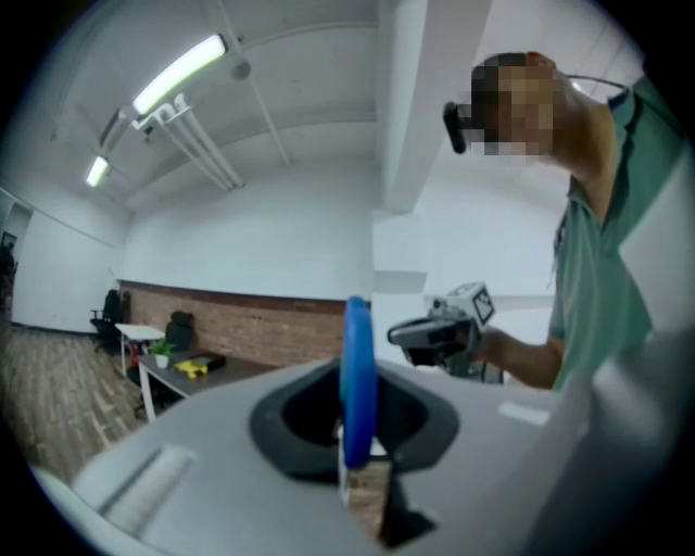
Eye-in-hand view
(1) Is pixel (x=234, y=338) further away from the camera than pixel (x=421, y=172)? Reply YES or NO.
Solution: YES.
(2) Is pixel (x=214, y=191) further away from the camera than pixel (x=209, y=265)? Reply YES or NO.
Solution: YES.
(3) Is pixel (x=337, y=269) further away from the camera than pixel (x=312, y=158)? Reply YES or NO.
Solution: NO.
(4) In the actual world, pixel (x=209, y=265) is how far from pixel (x=442, y=205)? [cm]
Solution: Approximately 251 cm.
(5) Report the point-to-point distance between pixel (x=234, y=338) and pixel (x=312, y=158). [cm]
Solution: Approximately 216 cm.
